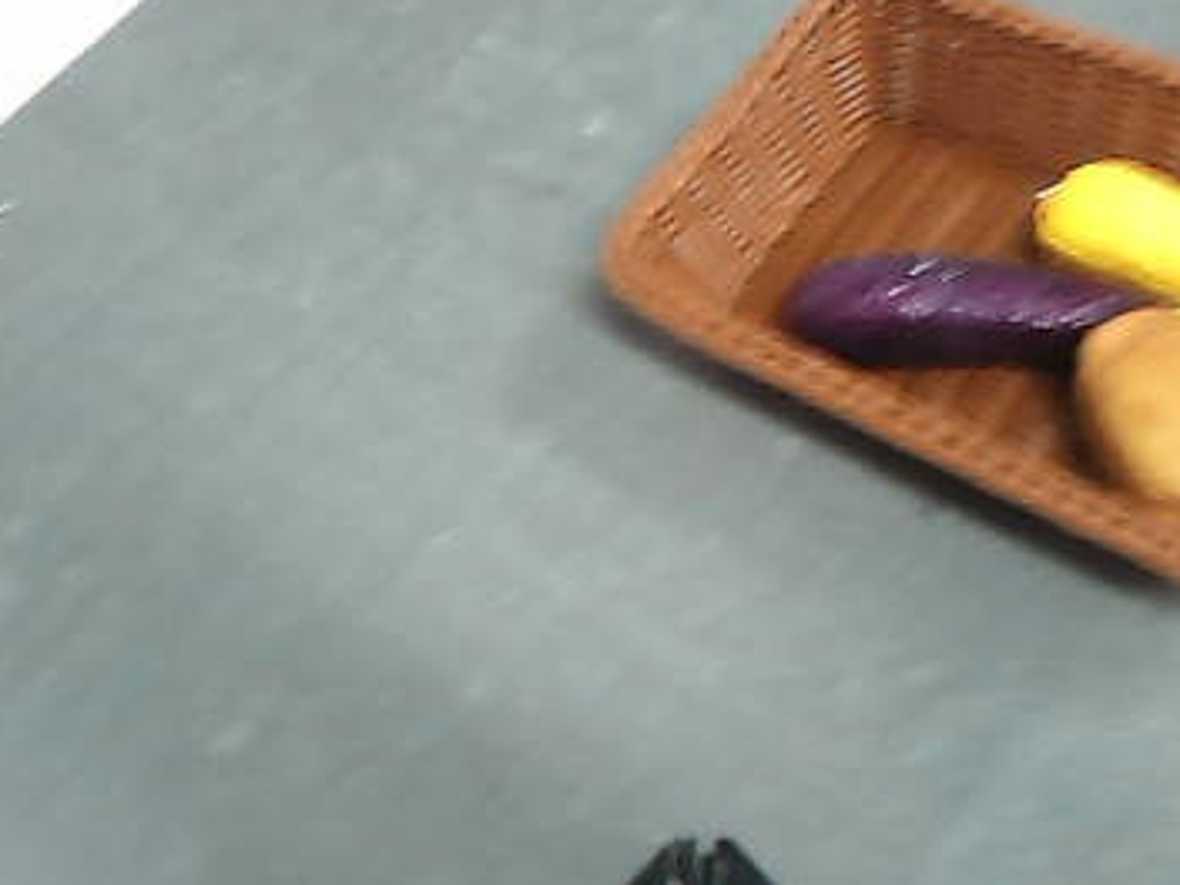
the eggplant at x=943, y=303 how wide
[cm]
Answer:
4.0 centimetres
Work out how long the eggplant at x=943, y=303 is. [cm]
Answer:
11.8 centimetres
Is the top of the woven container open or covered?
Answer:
Open
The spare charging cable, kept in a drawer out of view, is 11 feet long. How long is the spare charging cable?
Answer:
11 feet
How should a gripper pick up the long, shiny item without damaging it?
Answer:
Grip it gently around its middle and lift it straight up so it clears the sides.
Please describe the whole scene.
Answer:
A brown woven basket sits on a grey surface, partly cut off by the right edge of the photo. Inside it are a purple eggplant, a bright yellow item and a rounded tan item. The dark tips of a gripper show at the bottom edge.
